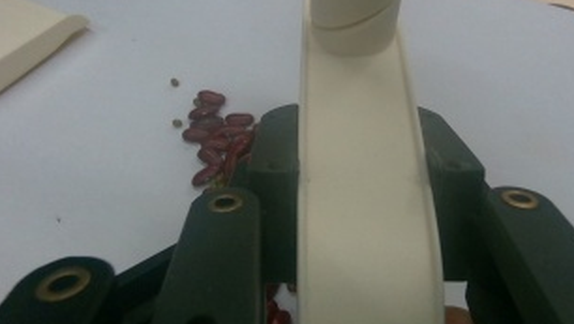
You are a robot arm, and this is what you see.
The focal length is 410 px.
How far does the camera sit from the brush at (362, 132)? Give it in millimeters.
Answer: Roughly 86 mm from the viewpoint.
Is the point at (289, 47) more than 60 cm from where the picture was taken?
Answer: nope
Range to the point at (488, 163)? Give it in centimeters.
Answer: The depth is 19.6 cm.
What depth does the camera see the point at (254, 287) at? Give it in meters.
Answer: 0.056 m from the camera.
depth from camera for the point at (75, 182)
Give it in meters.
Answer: Maybe 0.204 m.
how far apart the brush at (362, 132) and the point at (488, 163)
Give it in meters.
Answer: It's about 0.138 m.
